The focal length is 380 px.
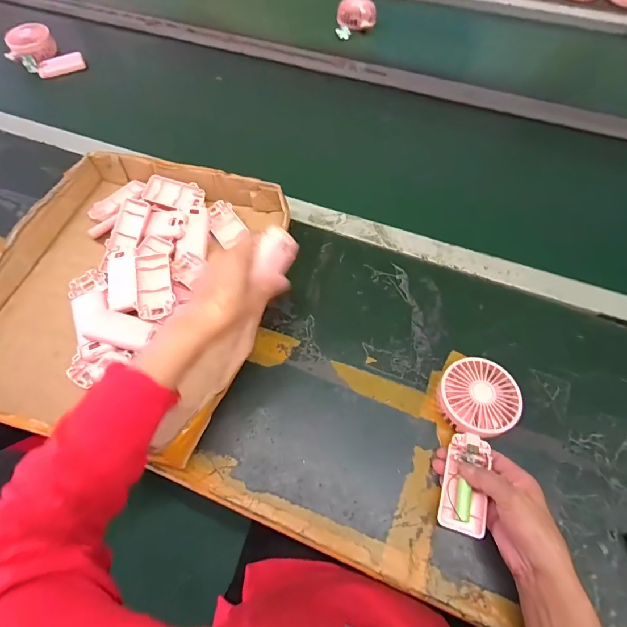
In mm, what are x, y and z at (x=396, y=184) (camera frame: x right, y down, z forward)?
(202, -315, 921)

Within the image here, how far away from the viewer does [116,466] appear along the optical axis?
302mm

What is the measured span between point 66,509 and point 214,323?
17.2 centimetres

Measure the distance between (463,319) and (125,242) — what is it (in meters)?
0.495

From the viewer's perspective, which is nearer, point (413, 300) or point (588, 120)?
point (413, 300)

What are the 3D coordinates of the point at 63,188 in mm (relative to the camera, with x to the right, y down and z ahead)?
(-381, -190, 573)

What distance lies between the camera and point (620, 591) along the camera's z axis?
36.9 cm

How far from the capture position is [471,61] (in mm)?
1064

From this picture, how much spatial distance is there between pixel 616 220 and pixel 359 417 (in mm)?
620

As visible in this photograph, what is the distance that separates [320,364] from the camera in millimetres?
486

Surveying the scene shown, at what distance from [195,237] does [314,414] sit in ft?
1.009

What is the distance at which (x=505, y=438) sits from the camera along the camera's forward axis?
0.442 m

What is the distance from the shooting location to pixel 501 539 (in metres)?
0.358

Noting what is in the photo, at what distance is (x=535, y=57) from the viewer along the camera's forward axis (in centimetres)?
100.8

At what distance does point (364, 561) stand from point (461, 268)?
1.301ft

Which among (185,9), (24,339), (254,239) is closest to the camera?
(254,239)

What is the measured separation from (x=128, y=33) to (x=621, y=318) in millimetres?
1084

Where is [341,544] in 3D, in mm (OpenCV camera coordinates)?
(29, 242, 394)

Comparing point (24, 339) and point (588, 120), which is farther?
point (588, 120)

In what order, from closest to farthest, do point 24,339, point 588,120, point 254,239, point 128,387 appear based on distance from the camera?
point 128,387, point 254,239, point 24,339, point 588,120

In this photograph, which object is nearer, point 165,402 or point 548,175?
point 165,402

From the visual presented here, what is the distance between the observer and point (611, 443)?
43.6 centimetres

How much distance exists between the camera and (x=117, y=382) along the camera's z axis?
31.7 centimetres
